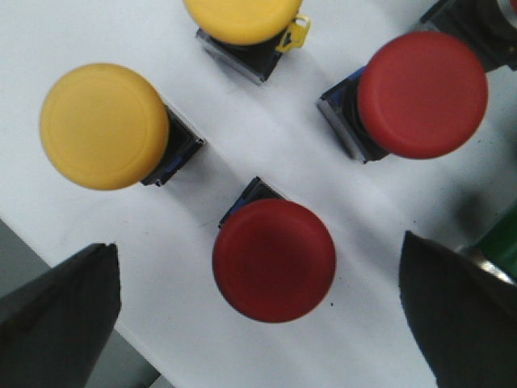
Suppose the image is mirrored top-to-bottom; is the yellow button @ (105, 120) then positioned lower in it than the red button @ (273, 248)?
yes
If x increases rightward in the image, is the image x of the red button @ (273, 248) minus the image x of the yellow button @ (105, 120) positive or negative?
positive
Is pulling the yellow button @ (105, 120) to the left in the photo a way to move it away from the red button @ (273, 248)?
yes
